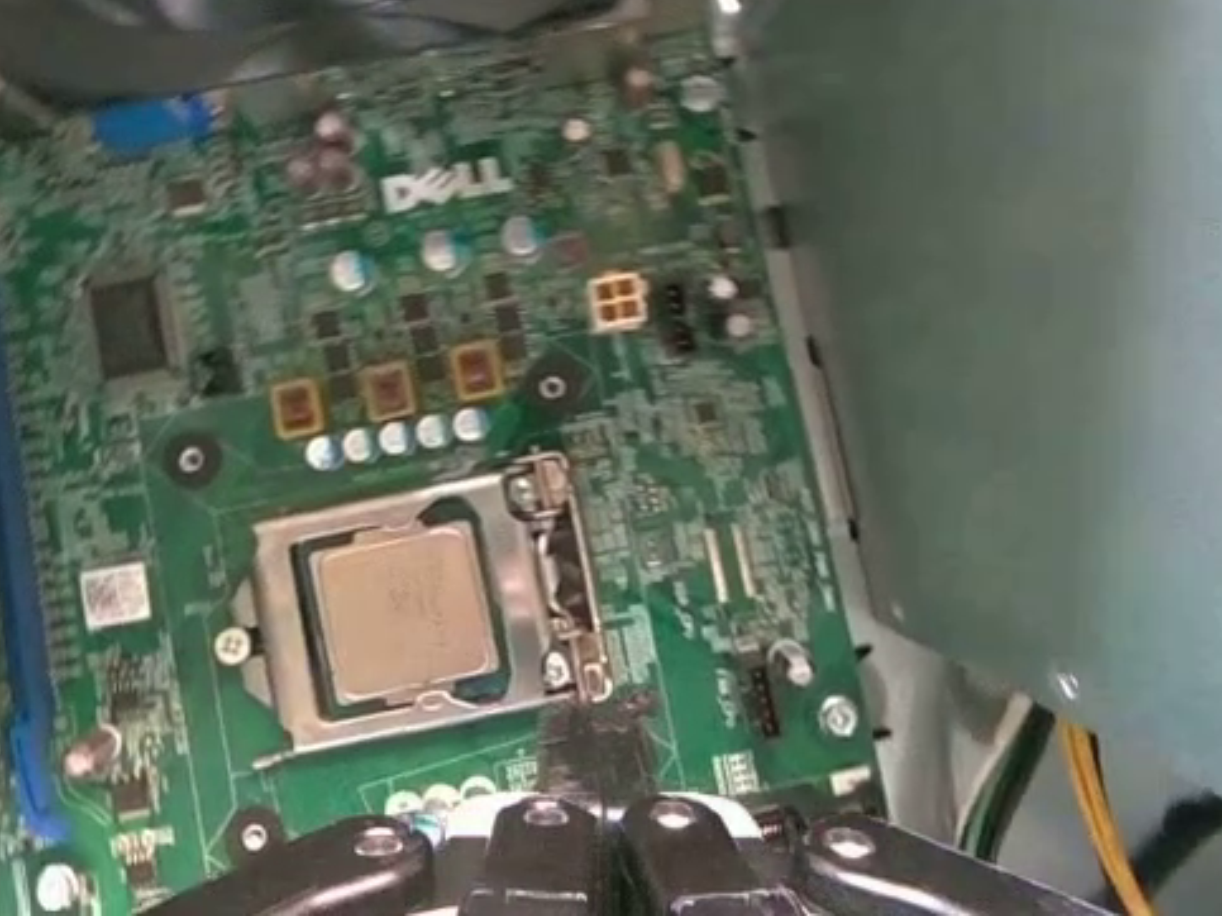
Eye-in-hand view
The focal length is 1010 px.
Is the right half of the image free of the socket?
Yes

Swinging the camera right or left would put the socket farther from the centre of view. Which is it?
Right

